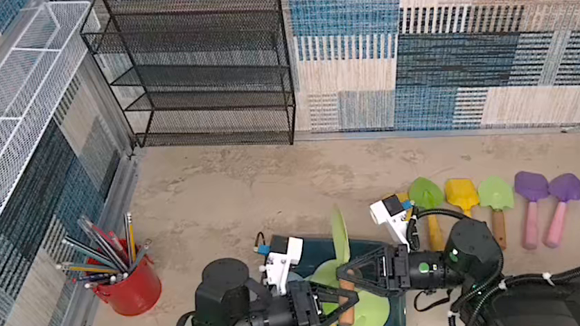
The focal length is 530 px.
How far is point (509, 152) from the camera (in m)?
1.204
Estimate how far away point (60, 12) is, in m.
0.947
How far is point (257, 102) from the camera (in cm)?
118.3
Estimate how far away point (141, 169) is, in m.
1.204
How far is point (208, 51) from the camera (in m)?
1.097
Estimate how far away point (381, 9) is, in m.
1.029
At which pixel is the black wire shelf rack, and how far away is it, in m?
(180, 64), 1.110 m
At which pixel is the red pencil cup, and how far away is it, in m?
(145, 281), 0.981 m
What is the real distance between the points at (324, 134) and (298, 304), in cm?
63.5
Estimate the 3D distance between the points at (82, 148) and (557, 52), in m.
1.016
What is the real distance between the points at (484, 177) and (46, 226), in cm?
86.5
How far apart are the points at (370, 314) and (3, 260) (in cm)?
60.5
